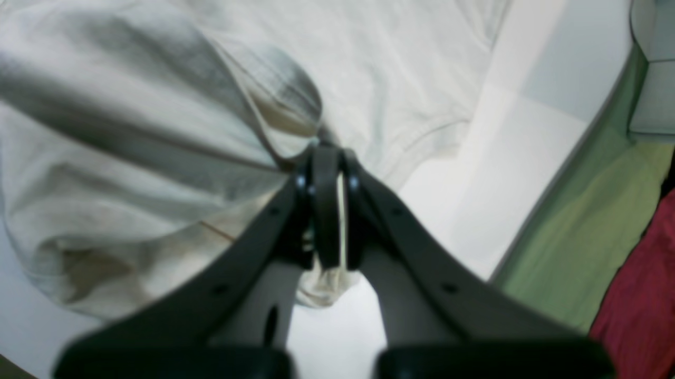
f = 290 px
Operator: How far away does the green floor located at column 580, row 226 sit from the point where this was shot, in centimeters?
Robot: 32.8 cm.
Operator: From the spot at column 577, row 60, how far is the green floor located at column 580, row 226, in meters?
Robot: 0.181 m.
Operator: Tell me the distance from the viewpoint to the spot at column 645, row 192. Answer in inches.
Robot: 14.5 in.
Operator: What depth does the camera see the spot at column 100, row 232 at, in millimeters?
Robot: 143 mm.
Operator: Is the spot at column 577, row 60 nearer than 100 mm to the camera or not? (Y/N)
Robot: N.
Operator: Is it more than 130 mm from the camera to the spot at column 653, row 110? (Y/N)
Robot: Y.
